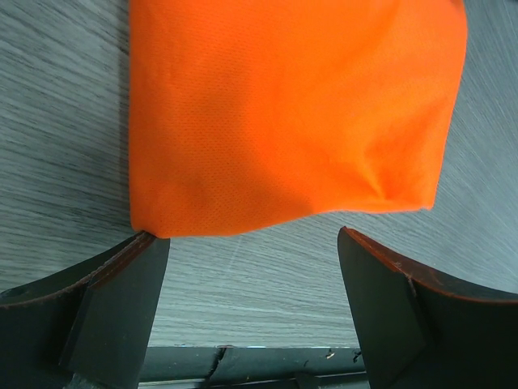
fingertips to the orange sleeve, forward component along the gripper's pointing direction only, in mm? 39
sideways offset the orange sleeve vs gripper
(Unit: mm) Positive means right. 13
